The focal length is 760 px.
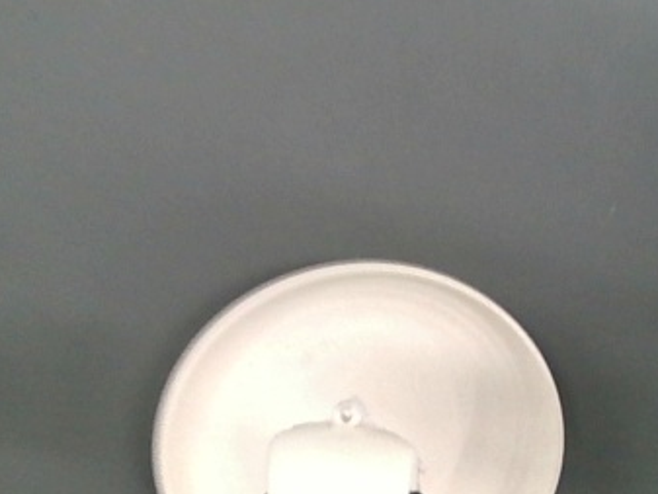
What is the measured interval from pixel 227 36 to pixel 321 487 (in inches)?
10.39

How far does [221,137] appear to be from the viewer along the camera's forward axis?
368mm

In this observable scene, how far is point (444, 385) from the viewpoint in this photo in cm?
39.5

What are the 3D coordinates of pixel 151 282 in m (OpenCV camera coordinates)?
(-0.087, 0.018, 0.384)

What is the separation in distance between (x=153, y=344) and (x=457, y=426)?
0.543 ft

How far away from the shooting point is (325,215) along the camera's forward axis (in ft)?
1.239

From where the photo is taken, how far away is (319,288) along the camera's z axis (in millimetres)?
378

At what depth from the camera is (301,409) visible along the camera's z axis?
0.397 meters

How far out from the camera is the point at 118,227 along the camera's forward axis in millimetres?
377

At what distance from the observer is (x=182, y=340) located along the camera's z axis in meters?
0.392

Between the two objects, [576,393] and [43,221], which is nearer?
[43,221]

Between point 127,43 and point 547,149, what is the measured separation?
0.671ft

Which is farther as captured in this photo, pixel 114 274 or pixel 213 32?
pixel 114 274

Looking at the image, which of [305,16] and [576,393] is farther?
[576,393]

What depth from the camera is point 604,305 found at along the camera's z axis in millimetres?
390

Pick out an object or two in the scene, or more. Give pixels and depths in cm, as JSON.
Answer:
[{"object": "plate", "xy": [475, 393], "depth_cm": 39.6}, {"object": "small white bun", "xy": [340, 481], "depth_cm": 13.9}]

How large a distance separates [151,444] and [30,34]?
21.0 centimetres

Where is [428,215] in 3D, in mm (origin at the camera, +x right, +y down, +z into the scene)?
(50, -15, 377)
